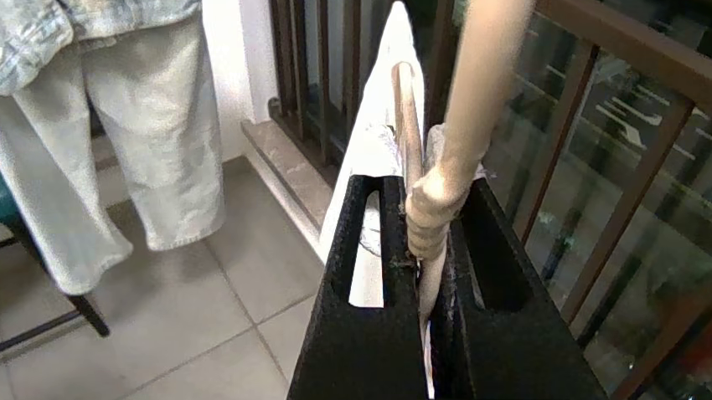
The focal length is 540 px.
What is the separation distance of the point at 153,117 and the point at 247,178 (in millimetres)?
838

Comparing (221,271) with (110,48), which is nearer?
(110,48)

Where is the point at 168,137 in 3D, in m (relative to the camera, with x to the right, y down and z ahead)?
(-0.363, -0.123, 1.061)

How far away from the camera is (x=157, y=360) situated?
1.475 m

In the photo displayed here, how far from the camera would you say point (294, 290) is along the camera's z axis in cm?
156.1

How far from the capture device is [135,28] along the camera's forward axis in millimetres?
870

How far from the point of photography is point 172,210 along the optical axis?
46.81 inches

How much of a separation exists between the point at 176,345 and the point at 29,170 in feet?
2.234

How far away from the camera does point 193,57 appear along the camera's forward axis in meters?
0.991

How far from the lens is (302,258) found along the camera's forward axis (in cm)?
162.8

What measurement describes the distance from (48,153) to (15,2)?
1.050 feet

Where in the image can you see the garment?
(376,134)

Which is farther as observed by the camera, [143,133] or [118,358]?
[118,358]

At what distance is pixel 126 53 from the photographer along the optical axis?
937 mm

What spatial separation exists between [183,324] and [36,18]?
964mm

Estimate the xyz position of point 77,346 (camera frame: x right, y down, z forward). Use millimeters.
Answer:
(-759, 399, 1526)

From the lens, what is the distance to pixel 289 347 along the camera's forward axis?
145.4cm
